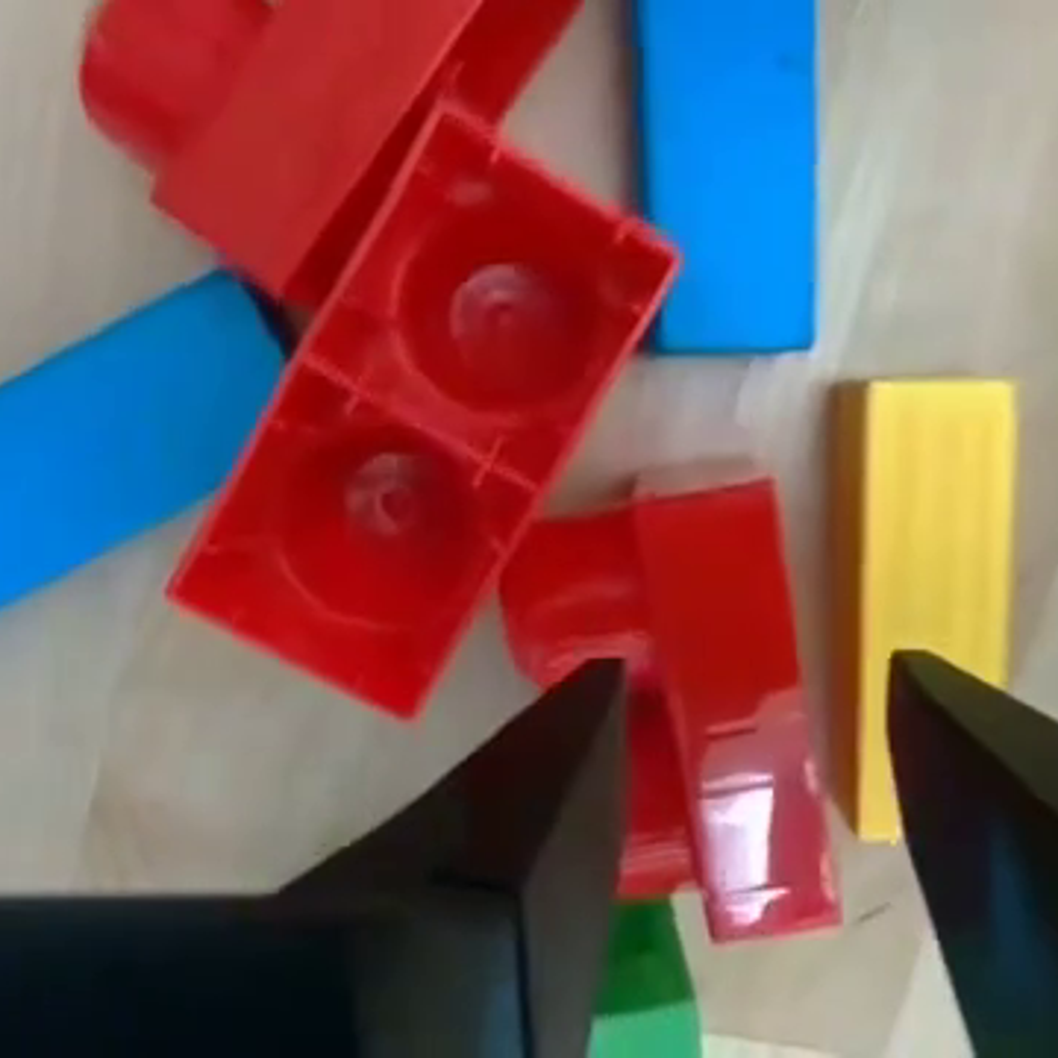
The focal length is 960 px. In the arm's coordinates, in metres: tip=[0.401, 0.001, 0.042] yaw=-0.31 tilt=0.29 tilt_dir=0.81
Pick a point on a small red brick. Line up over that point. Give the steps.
Small red brick: at (715, 706)
Where the gripper would land: (725, 664)
Error right in the picture ≈ -0.001 m
Error up in the picture ≈ -0.006 m
Picture right, in the arm's axes = (cos(yaw), sin(yaw)) = (cos(-0.31), sin(-0.31)) = (0.952, -0.305)
Picture up, in the arm's axes = (-sin(yaw), cos(yaw)) = (0.305, 0.952)
Move = error right × picture right + error up × picture up = -0.001 × (0.952, -0.305) + (-0.006) × (0.305, 0.952) = (-0.003, -0.005) m
Goal = tip + move = (0.401, 0.001) + (-0.003, -0.005) = (0.398, -0.004) m
Length of the move = √((-0.003)² + (-0.005)²) = 0.006 m
Lined up before moving (within 0.02 m)? 0.006 < 0.02, so yes
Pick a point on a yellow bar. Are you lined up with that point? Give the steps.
Yellow bar: at (927, 592)
Where the gripper would land: (725, 664)
Error right in the picture ≈ 0.037 m
Error up in the picture ≈ 0.006 m
Picture right, in the arm's axes = (cos(yaw), sin(yaw)) = (cos(-0.31), sin(-0.31)) = (0.952, -0.305)
Picture up, in the arm's axes = (-sin(yaw), cos(yaw)) = (0.305, 0.952)
Move = error right × picture right + error up × picture up = 0.037 × (0.952, -0.305) + 0.006 × (0.305, 0.952) = (0.037, -0.006) m
Goal = tip + move = (0.401, 0.001) + (0.037, -0.006) = (0.438, -0.005) m
Length of the move = √(0.037² + (-0.006)²) = 0.037 m
Lined up (within 0.02 m)? 0.037 ≥ 0.02, so no
